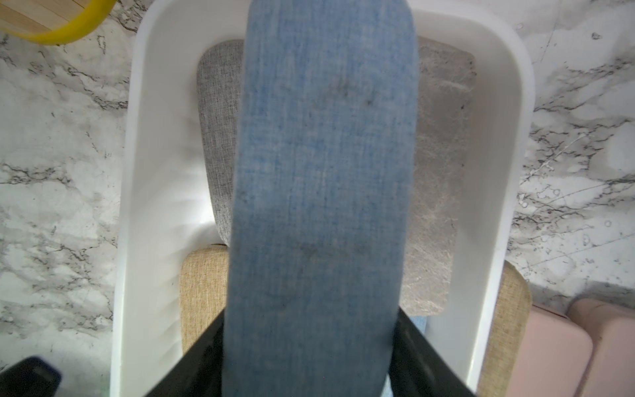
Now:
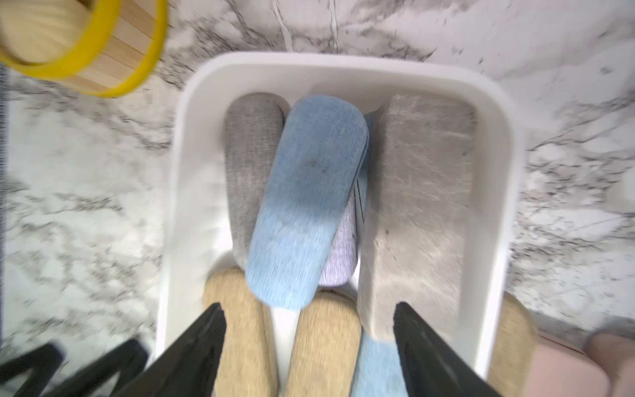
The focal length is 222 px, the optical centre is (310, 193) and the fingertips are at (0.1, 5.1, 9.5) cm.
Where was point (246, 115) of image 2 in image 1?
[221, 64]
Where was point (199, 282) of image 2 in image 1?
[168, 261]
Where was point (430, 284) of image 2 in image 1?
[422, 250]
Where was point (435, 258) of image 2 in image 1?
[428, 222]
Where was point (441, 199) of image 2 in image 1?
[437, 156]
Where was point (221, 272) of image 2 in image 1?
[201, 249]
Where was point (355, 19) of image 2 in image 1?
out of view
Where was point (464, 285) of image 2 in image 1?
[460, 250]
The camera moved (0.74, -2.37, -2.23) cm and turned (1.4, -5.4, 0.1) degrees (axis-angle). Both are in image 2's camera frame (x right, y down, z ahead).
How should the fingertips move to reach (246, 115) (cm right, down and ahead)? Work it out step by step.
Match in image 1: (221, 64)
Lens distortion: small
With the camera's turn undone = (221, 64) rotated by (-1.4, 5.4, -0.1) degrees = (245, 75)
Disparity in y = 75 − 115 = -40 px
Pixels from centre = 75 − 193 = -118 px
Depth = (focal length × move down − pixels from centre × move ahead) / disparity = (222 × (-2.37) − (-118) × (-2.23)) / (-40) = (-526.14 − 263.14) / (-40) = -789.28 / (-40) = 19.7 cm
Right of the camera ≈ -5.7 cm
Down from the camera ≈ -6.4 cm
From the fingertips = (right, down, depth) − fingertips = (-5.7, -6.4, 19.7) − (0.1, 5.1, 9.5) = (-5.8, -11.5, 10.2) cm
Between the fingers? no
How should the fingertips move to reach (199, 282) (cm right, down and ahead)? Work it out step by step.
Match in image 1: (168, 261)
Lens distortion: small, but non-square pixels can throw off triangulation
Depth ≈ 21.4 cm
Right of the camera ≈ -10.6 cm
Down from the camera ≈ 7.9 cm
From the fingertips = (right, down, depth) − fingertips = (-10.6, 7.9, 21.4) − (0.1, 5.1, 9.5) = (-10.7, 2.8, 11.9) cm
Between the fingers? no
